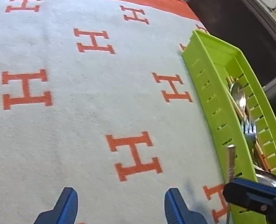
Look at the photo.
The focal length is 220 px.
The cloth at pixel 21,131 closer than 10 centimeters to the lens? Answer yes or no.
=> no
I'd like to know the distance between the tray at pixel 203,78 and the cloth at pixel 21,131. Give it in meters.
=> about 0.227 meters
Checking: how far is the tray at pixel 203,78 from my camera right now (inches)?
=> about 11.1 inches
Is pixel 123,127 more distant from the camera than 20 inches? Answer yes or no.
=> no
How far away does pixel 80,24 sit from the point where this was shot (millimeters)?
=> about 263 millimeters
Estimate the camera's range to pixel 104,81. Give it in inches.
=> about 9.0 inches
